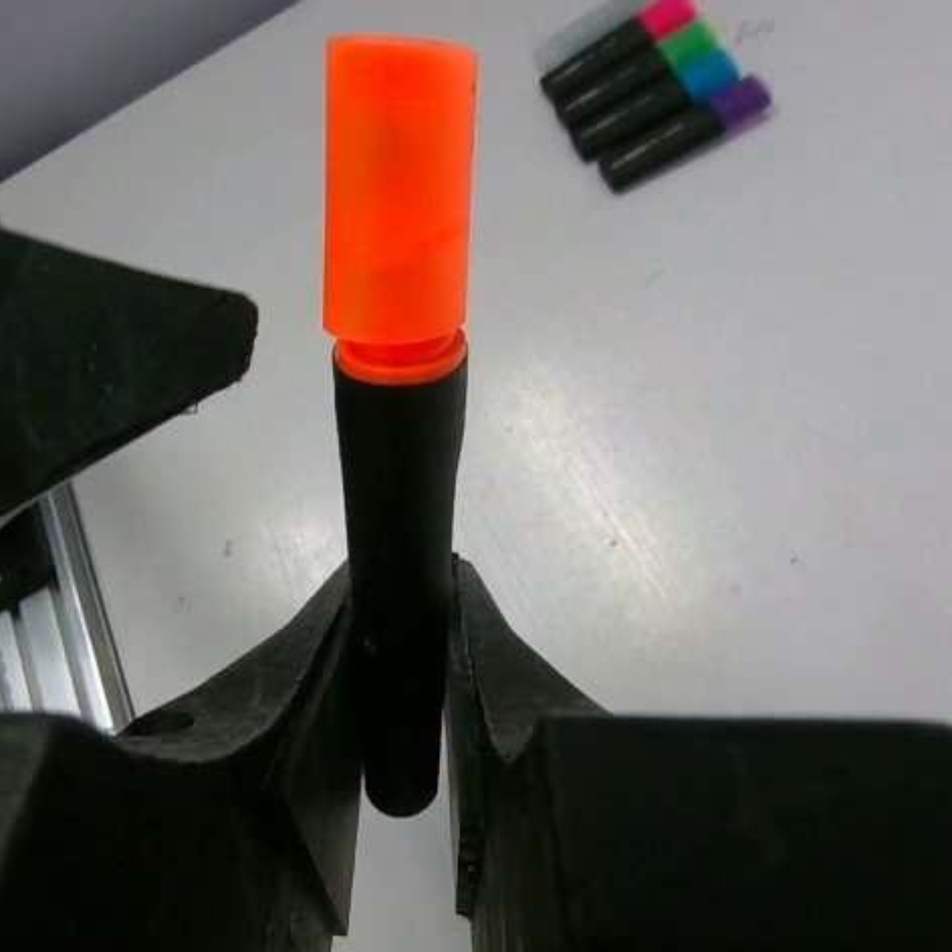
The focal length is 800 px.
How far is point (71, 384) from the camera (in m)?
0.127
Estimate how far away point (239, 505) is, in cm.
48.1
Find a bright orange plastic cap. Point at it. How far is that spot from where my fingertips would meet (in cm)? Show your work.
Where the fingertips would meet: at (406, 578), depth ≈ 14.9 cm
Bright orange plastic cap: at (400, 91), depth ≈ 7.8 cm
Forward = object depth - fingertip depth = 7.8 - 14.9 = -7.1 cm
Right of the fingertips ≈ 0.2 cm
Down from the fingertips ≈ -5.7 cm
Total distance = √(forward² + right² + down²) = √((-7.1)² + 0.2² + (-5.7)²) = 9.1 cm
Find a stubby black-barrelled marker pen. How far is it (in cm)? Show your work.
Position in the image: (745, 101)
Edge pixels: (603, 177), (764, 90)
Span in pixels = √((764 - 603)² + (177 - 90)²) = 183 px
Real span ≈ 10.5 cm
Distance from the camera = focal length × real span / span in pixels = 800 × 10.5 / 183 = 45.9 cm
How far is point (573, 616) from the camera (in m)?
0.408
